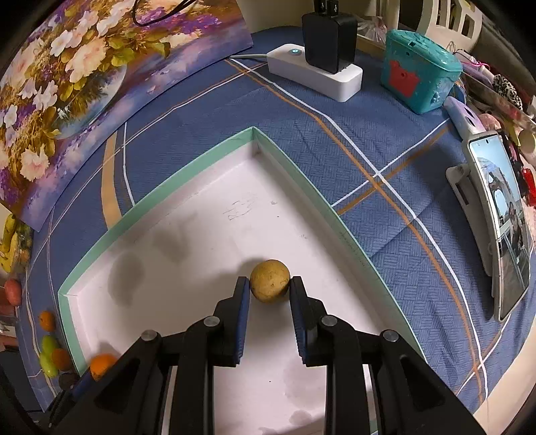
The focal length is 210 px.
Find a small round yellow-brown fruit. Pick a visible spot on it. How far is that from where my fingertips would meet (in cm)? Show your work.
Where the fingertips would meet: at (268, 286), depth ≈ 12.9 cm
Small round yellow-brown fruit: at (270, 280), depth ≈ 11.6 cm
Ahead = object depth − fingertip depth = 11.6 − 12.9 = -1.3 cm
Right of the fingertips ≈ 0.1 cm
Down from the fingertips ≈ -0.7 cm
Distance = √(ahead² + right² + down²) = √((-1.3)² + 0.1² + (-0.7)²) = 1.5 cm
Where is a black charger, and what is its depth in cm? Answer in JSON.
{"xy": [322, 67], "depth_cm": 15.8}
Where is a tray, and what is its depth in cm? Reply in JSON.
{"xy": [188, 167], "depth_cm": 14.4}
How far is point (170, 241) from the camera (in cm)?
15.9
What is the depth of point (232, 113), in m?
0.191
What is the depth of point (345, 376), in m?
0.048
